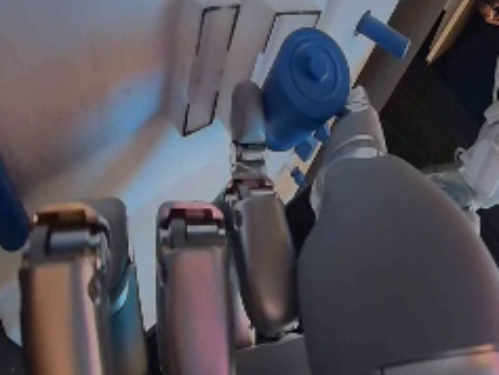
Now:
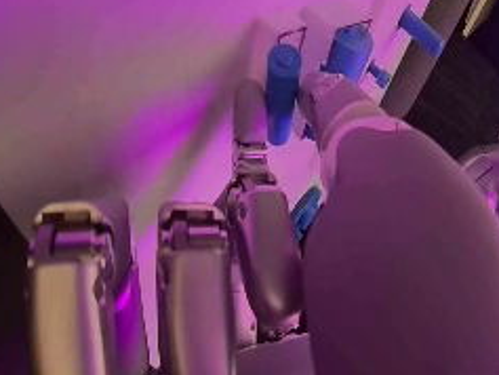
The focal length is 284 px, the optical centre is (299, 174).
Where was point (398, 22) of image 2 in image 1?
[357, 26]
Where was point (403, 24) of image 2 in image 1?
[362, 29]
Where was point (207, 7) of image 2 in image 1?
out of view
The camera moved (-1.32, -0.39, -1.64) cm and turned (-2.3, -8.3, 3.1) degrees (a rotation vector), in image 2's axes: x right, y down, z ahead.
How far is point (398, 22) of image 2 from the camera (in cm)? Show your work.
Match in image 1: (357, 26)
Lens distortion: too large to triangulate
Estimated depth ≈ 22.6 cm
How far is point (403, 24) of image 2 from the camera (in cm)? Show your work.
Match in image 1: (362, 29)
Lens distortion: too large to triangulate
Estimated depth ≈ 22.3 cm
